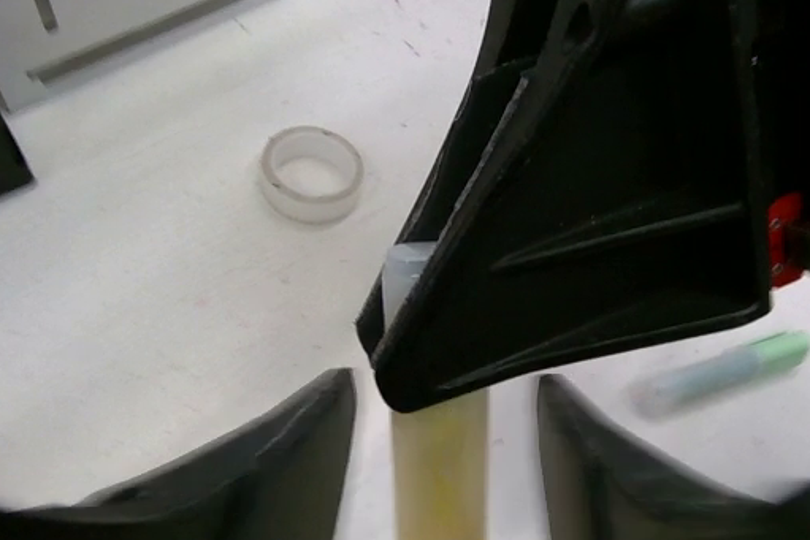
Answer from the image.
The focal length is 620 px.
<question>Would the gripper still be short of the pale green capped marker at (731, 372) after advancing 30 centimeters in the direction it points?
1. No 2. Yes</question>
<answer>1</answer>
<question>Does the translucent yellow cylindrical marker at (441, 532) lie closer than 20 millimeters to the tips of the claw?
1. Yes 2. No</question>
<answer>2</answer>
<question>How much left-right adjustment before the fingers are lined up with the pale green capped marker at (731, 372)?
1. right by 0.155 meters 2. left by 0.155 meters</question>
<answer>1</answer>
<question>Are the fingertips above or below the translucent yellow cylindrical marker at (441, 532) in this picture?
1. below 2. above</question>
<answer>2</answer>
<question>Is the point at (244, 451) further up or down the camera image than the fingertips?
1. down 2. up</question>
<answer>1</answer>
